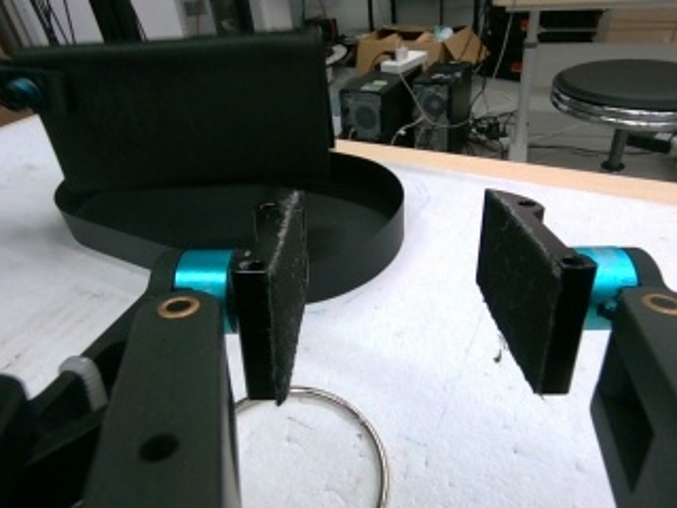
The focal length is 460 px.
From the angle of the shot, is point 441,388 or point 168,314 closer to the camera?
point 168,314

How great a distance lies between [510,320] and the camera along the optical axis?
0.325 ft

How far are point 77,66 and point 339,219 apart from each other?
0.20 m

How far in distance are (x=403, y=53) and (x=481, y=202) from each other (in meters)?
1.58

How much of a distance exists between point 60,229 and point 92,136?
105mm

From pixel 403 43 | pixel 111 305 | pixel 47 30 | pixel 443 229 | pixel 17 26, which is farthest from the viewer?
pixel 403 43

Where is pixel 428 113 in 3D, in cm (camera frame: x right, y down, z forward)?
(33.6, -52.4, 169.6)

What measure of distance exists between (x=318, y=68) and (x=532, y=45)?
153.4cm

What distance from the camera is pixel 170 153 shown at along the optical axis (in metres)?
0.33

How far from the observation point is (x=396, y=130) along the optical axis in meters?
1.71

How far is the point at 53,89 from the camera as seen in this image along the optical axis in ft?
0.96

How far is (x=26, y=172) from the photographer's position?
49.9 cm

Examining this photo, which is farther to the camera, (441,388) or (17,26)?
(17,26)

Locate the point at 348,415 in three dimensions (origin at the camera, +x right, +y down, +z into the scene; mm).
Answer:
(5, 75, 213)

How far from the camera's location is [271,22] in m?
2.98

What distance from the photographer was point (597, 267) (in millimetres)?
77

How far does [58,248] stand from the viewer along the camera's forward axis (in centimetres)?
36.3

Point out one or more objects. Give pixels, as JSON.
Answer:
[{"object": "ring", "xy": [333, 422]}]
